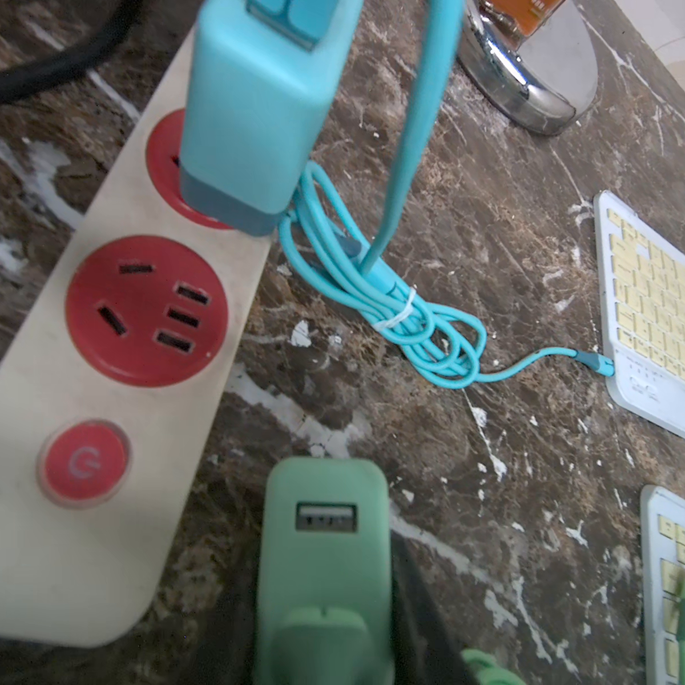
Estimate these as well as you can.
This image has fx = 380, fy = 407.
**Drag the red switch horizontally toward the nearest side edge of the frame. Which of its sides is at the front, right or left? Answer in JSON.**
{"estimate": "left"}

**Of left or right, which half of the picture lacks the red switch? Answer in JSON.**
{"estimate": "right"}

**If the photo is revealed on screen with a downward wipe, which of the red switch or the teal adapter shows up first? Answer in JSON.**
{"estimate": "the teal adapter"}

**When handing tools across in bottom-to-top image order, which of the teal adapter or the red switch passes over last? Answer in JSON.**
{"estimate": "the teal adapter"}

